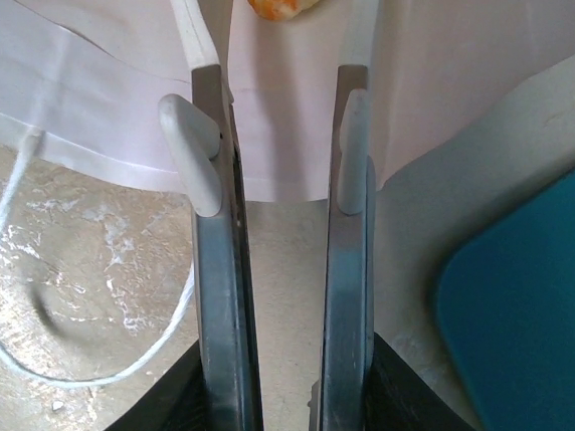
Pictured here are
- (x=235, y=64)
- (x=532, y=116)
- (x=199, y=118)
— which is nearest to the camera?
(x=199, y=118)

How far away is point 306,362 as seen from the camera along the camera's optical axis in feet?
0.69

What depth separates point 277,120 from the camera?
0.689 feet

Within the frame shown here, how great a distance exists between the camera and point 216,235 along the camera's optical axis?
0.254ft

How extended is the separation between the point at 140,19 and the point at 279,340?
0.581 ft

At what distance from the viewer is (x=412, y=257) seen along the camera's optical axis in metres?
0.23

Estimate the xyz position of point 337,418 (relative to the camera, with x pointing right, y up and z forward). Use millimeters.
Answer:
(9, -38, 72)

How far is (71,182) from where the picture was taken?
181 millimetres

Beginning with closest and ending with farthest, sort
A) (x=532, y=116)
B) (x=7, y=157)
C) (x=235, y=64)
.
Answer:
(x=7, y=157) → (x=235, y=64) → (x=532, y=116)

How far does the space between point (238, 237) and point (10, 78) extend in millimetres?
165

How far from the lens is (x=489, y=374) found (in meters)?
0.23

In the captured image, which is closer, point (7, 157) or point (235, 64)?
point (7, 157)

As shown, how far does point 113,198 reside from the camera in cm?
18.5

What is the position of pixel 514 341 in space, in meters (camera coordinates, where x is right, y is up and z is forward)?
(0.138, -0.076, 0.239)

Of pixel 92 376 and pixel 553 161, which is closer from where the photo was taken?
pixel 92 376

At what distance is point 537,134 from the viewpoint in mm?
251

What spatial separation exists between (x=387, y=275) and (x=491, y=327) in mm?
74

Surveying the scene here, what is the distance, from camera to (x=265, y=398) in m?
0.20

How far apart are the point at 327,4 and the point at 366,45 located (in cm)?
14.4

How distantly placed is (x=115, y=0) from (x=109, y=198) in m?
0.10

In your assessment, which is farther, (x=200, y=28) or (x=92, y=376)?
(x=92, y=376)

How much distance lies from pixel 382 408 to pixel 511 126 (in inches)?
9.11

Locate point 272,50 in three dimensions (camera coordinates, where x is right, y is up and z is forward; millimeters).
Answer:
(-8, 88, 211)
